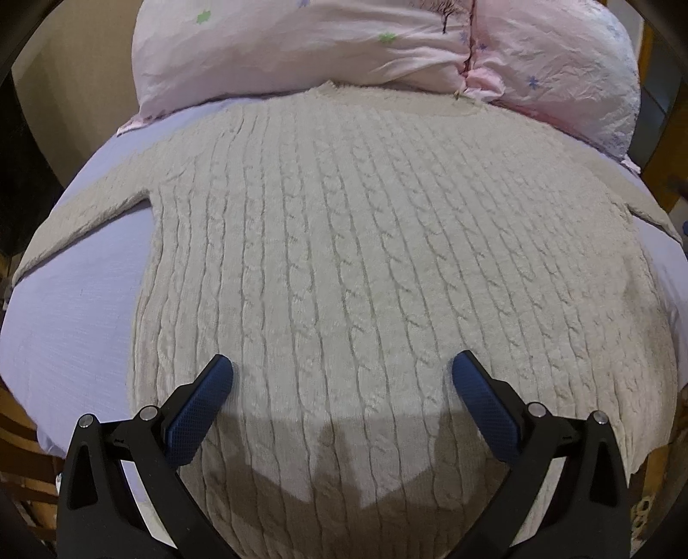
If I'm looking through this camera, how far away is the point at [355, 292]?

The point at [355, 292] has a depth from the camera of 12.2 centimetres.

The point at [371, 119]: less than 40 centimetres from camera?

yes

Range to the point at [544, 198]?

From the viewpoint of this photo, the point at [544, 198] is 16.5 centimetres away.

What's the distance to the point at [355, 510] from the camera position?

The point at [355, 510] lies at roughly 7.6 centimetres from the camera.

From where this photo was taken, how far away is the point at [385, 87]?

The estimated depth of the point at [385, 87] from the camera is 27.1 centimetres.

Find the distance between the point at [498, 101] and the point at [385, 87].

The segment joining the point at [498, 101] and the point at [385, 87] has a length of 18.0 centimetres.

